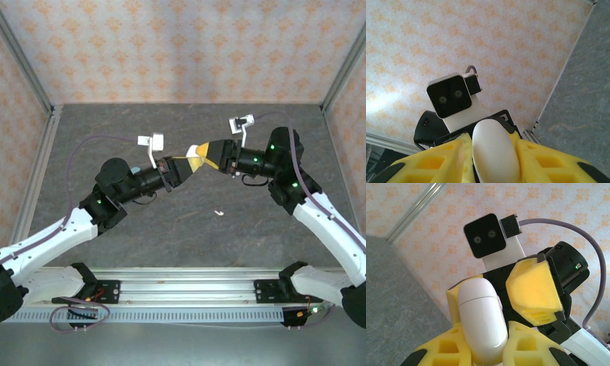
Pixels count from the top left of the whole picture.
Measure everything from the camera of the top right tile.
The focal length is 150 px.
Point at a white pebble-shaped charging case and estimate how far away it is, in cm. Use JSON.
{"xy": [494, 162], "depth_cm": 7.3}
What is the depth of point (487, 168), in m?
0.074
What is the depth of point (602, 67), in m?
0.486
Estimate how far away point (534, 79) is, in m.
0.767
